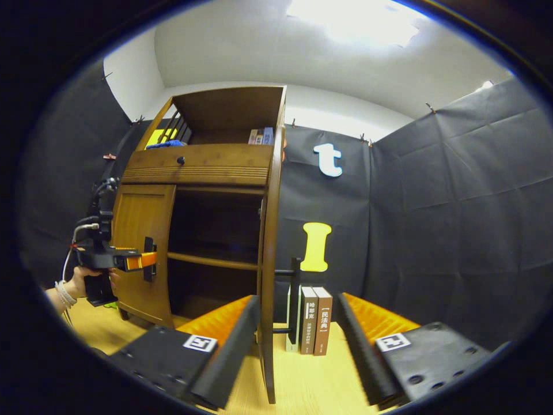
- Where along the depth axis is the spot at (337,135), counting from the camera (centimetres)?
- 122.5 centimetres
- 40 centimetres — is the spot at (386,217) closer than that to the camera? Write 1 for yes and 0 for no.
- 0
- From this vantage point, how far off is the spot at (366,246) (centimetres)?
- 100.7 centimetres
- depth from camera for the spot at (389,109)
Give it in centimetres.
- 196.4 centimetres
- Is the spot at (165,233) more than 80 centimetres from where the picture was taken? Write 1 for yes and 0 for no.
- 0
